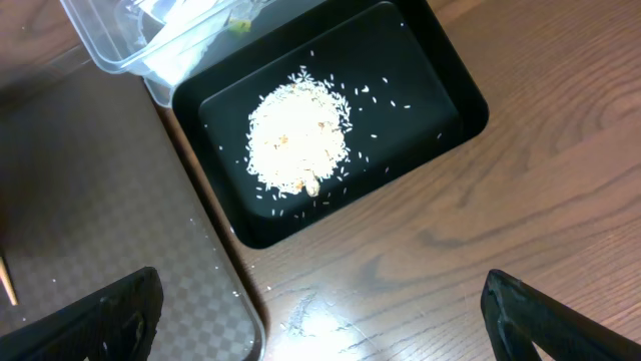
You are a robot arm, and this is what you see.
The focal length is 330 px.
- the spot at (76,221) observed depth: 36.7 centimeters
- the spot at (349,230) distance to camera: 34.6 centimeters
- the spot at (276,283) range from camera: 34.9 centimeters
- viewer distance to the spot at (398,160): 34.3 centimeters
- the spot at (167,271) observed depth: 35.8 centimeters
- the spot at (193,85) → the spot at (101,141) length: 13.1 centimeters
